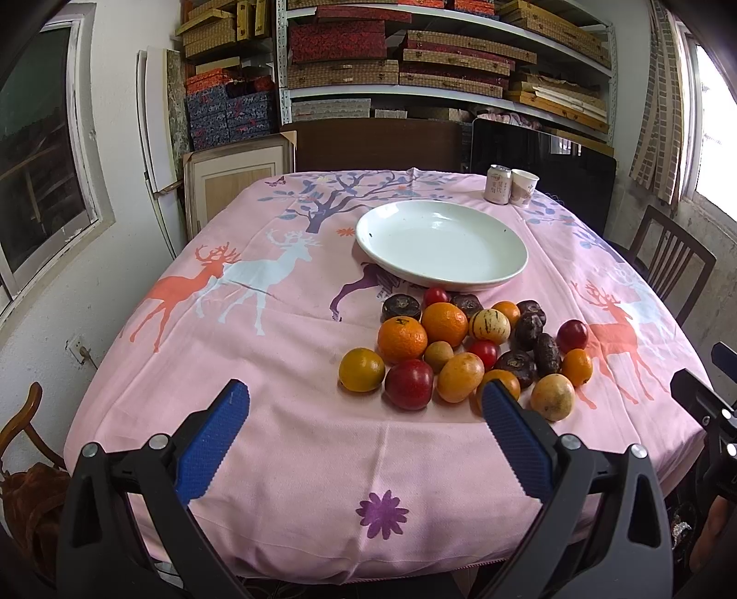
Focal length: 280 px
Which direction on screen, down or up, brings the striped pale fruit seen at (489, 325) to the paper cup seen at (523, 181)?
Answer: up
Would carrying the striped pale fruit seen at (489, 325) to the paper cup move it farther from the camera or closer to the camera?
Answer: farther
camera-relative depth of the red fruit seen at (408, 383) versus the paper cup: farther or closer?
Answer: closer
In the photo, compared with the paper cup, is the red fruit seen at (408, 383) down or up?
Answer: down
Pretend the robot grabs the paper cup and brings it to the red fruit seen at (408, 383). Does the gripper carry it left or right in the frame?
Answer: left
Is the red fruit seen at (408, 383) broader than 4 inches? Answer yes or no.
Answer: No
